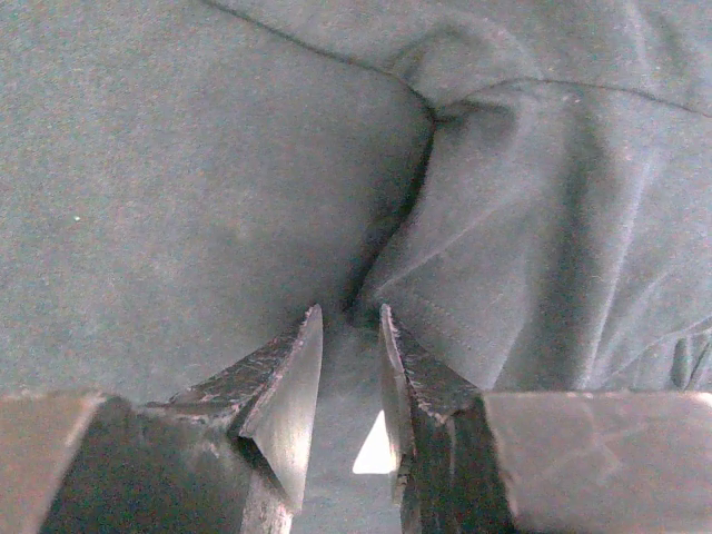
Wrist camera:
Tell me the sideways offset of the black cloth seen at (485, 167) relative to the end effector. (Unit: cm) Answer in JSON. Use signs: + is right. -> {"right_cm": 4.4}
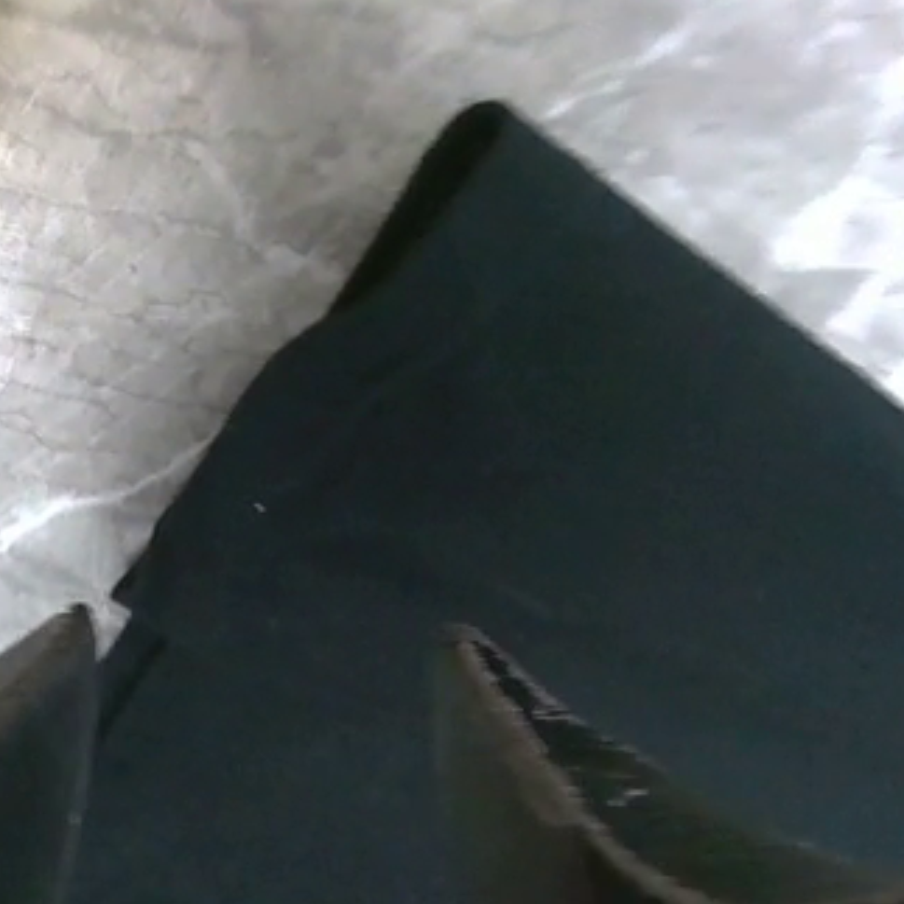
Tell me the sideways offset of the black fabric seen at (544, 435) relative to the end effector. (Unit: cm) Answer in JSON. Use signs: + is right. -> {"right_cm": 4.9}
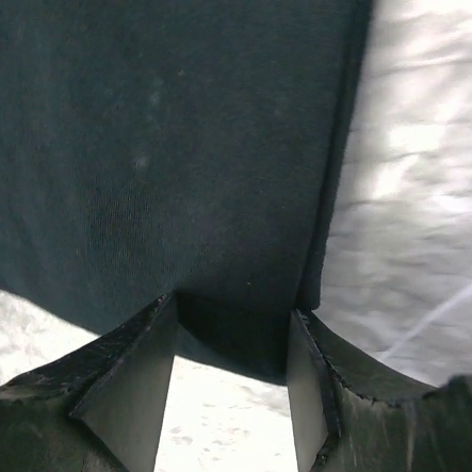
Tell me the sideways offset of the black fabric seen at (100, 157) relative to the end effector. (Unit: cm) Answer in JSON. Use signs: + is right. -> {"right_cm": -4.7}
